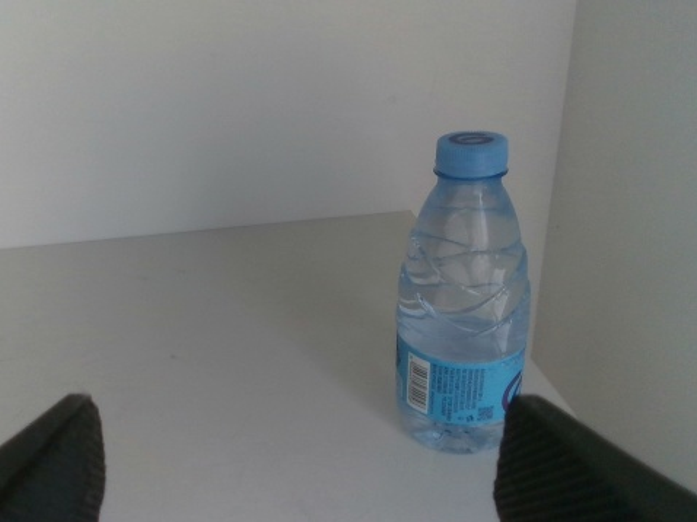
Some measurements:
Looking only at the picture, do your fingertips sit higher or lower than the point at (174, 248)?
In the picture, the fingertips appear lower than the point at (174, 248).
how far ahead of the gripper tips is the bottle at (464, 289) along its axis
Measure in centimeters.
19.1 centimeters in the pointing direction.
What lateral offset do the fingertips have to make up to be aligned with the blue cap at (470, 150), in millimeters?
Looks like 84 millimeters right.
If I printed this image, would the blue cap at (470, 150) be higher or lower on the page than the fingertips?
In the image, the blue cap at (470, 150) appears higher than the fingertips.
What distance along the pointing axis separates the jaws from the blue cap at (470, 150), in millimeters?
It's 198 millimeters.
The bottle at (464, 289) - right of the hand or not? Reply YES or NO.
YES
